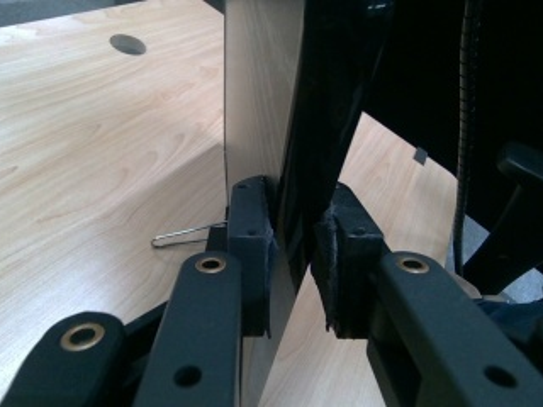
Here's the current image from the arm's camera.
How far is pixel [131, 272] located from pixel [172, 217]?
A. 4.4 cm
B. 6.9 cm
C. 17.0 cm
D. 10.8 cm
B
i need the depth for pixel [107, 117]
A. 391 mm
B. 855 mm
A
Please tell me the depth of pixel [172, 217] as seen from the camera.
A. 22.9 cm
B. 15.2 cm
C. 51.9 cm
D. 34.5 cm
D
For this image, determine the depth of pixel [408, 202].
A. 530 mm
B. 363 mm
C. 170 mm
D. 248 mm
A
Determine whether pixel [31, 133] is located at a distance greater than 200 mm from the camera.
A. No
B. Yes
B
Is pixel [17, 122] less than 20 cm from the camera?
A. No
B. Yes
A
